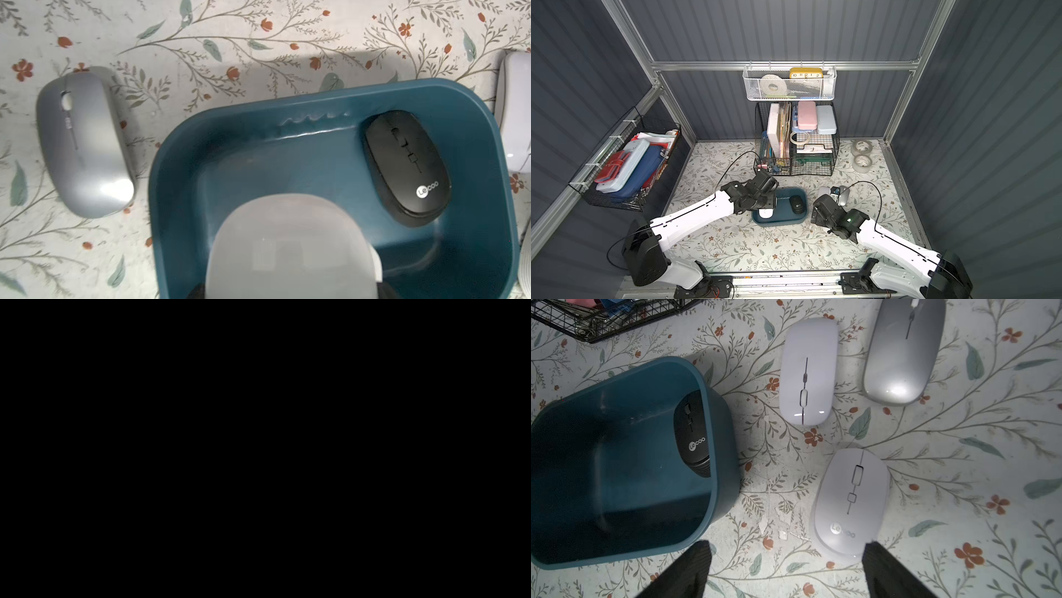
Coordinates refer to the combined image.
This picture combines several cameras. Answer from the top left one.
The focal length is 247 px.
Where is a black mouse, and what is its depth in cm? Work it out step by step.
Position in the image: (407, 167)
Opposite edges: (372, 182), (440, 155)
Apparent size = √((440 - 372)² + (182 - 155)²) = 73 px
Real size ≈ 6.0 cm
Distance = focal length · real size / apparent size = 247 · 6.0 / 73 = 20.3 cm
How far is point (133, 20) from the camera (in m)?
0.22
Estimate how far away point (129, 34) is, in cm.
21.9
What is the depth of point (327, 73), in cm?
23.4
